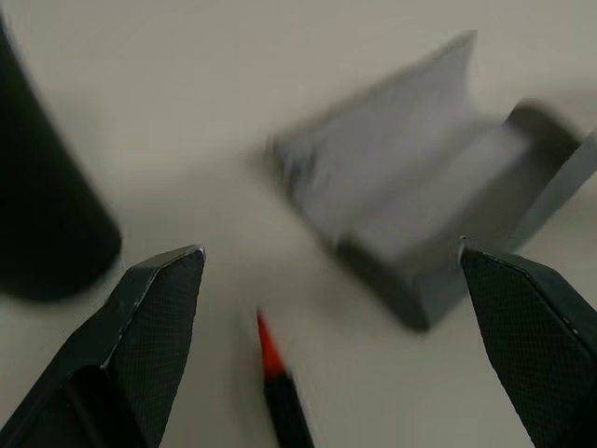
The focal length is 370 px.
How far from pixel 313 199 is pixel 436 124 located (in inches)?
4.26

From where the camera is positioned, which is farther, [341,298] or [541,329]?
[341,298]

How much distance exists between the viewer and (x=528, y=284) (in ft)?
0.236

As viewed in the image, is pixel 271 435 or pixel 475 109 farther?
pixel 475 109

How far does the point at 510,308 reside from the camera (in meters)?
0.078

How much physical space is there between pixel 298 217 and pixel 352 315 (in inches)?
2.49

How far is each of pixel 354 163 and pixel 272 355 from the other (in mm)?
116

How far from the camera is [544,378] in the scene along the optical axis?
0.067 m

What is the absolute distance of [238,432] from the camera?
146 mm

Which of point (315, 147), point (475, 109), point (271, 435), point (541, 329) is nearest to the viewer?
point (541, 329)

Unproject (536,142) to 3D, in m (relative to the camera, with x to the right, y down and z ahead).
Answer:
(0.150, -0.053, 0.230)

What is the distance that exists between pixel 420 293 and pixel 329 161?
0.295 ft

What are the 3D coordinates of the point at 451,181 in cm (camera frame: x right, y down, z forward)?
(9.3, -2.7, 22.3)

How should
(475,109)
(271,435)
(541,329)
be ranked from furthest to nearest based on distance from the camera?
(475,109) > (271,435) > (541,329)

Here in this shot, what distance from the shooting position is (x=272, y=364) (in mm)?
160

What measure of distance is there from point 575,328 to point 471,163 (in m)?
0.190

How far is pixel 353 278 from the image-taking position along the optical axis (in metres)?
0.188

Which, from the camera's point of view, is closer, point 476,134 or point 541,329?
point 541,329

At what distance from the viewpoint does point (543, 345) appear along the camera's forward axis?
0.067m

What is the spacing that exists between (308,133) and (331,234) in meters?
0.057

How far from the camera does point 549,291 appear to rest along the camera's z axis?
2.71 inches

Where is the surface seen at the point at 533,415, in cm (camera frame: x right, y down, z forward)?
(4.5, 3.7, 7.0)

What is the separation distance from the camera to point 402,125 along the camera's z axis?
237 mm
